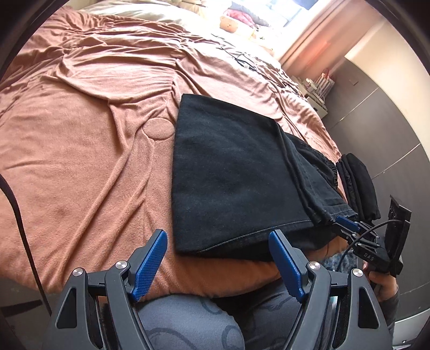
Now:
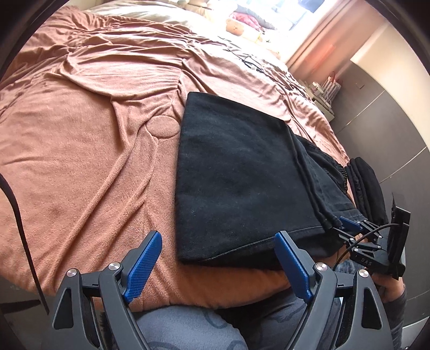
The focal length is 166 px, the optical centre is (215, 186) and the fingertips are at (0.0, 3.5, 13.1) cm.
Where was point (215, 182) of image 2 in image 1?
[208, 181]
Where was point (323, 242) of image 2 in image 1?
[312, 235]
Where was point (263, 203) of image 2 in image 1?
[253, 199]
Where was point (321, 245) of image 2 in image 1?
[310, 239]
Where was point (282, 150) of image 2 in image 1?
[273, 148]
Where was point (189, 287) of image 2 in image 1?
[187, 277]
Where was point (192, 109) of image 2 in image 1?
[186, 111]
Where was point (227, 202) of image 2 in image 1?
[219, 199]
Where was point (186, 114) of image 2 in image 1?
[180, 116]
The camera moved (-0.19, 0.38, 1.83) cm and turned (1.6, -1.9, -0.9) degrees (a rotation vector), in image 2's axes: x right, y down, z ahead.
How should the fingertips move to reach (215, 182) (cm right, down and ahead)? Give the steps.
Match in image 1: (208, 181)
Lens distortion: small
Without the rotation = (208, 181) rotated by (-1.6, 1.9, 0.9) degrees = (214, 186)
Parallax in y = 186 - 182 = 4 px, too small to triangulate
Depth ≈ 20.5 cm
Right of the camera = (x - centre x) · depth / focal length = (215 - 215) · 20.5 / 166 = 0.0 cm
Down from the camera = (y - centre y) · depth / focal length = (182 - 186) · 20.5 / 166 = -0.5 cm
Offset = (right, down, depth) - fingertips = (0.0, -0.5, 20.5) - (0.0, 3.5, 13.1) = (0.0, -4.0, 7.4) cm
Between the fingers? no
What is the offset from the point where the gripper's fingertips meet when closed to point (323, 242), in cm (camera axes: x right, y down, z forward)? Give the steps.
Match in image 1: (312, 235)
Lens distortion: too large to triangulate
Depth ≈ 22.5 cm
Right of the camera ≈ 18.2 cm
Down from the camera ≈ 9.3 cm
Offset = (right, down, depth) - fingertips = (18.2, 9.3, 22.5) - (0.0, 3.5, 13.1) = (18.2, 5.8, 9.4) cm
Between the fingers? no
